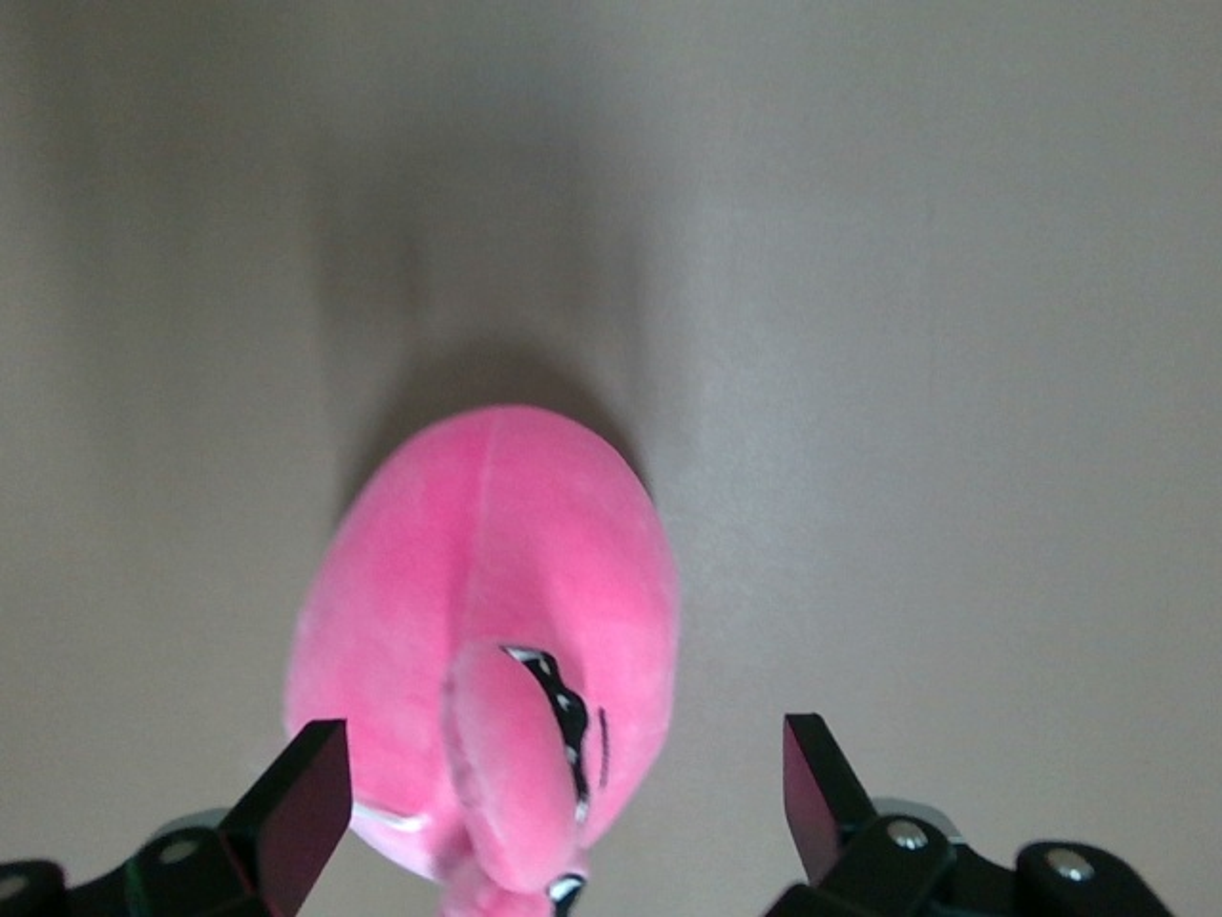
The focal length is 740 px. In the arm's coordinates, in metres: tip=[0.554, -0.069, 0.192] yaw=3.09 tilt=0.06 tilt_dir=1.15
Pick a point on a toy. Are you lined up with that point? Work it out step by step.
Toy: at (489, 619)
Spot straight below the gripper: (584, 606)
Error right in the image: about -0.028 m
Error up in the image: about 0.002 m
Image right, in the arm's axes = (cos(yaw), sin(yaw)) = (cos(3.09), sin(3.09)) = (-0.999, 0.052)
Image up, in the arm's axes = (-sin(yaw), cos(yaw)) = (-0.052, -0.999)
Move = error right * image right + error up * image up = -0.028 * (-0.999, 0.052) + 0.002 * (-0.052, -0.999) = (0.028, -0.003) m
Target = tip + move = (0.554, -0.069) + (0.028, -0.003) = (0.582, -0.072) m
Length of the move = sqrt(0.028^2 + (-0.003)^2) = 0.028 m
Lined up (within 0.02 m)? 0.028 >= 0.02, so no
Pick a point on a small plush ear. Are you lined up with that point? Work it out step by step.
Small plush ear: at (510, 772)
Spot straight below the gripper: (584, 606)
Error right in the image: about -0.016 m
Error up in the image: about -0.020 m
Image right, in the arm's axes = (cos(yaw), sin(yaw)) = (cos(3.09), sin(3.09)) = (-0.999, 0.052)
Image up, in the arm's axes = (-sin(yaw), cos(yaw)) = (-0.052, -0.999)
Move = error right * image right + error up * image up = -0.016 * (-0.999, 0.052) + (-0.020) * (-0.052, -0.999) = (0.017, 0.019) m
Target = tip + move = (0.554, -0.069) + (0.017, 0.019) = (0.571, -0.050) m
Length of the move = sqrt(0.017^2 + 0.019^2) = 0.025 m
Lined up (within 0.02 m)? 0.025 >= 0.02, so no
